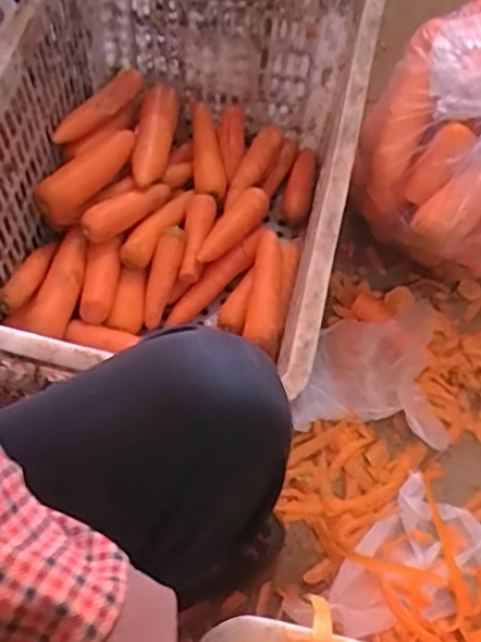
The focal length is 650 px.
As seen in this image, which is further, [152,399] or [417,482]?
[417,482]

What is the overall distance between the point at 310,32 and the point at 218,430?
0.587 meters

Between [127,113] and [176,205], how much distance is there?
0.453 ft

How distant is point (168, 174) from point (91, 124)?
10.4 cm

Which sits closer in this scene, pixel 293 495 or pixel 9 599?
pixel 9 599

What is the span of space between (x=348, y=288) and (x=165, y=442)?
1.724 ft

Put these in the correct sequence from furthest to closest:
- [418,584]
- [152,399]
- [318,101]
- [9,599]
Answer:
[318,101]
[418,584]
[152,399]
[9,599]

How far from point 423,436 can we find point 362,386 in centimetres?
8.8

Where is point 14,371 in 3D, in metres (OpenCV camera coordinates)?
(-0.210, 0.047, 0.590)

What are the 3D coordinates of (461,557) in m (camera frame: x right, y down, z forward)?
(0.240, 0.257, 0.697)

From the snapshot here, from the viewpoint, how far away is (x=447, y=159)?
632 millimetres

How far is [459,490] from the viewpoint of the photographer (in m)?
0.732

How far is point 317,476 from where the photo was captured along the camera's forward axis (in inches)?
28.63

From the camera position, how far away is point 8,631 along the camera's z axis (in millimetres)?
239

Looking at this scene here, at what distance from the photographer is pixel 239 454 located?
34.6 centimetres

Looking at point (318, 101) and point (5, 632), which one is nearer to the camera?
point (5, 632)

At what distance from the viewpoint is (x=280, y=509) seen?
708 mm

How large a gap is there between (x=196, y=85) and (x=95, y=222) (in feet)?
0.797

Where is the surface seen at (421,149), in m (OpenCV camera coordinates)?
(0.175, -0.164, 0.659)

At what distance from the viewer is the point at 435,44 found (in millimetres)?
649

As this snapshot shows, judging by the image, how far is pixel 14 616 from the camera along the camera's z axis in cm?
23.8

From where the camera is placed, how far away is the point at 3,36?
62.9 cm

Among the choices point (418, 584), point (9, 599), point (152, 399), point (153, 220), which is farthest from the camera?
point (153, 220)
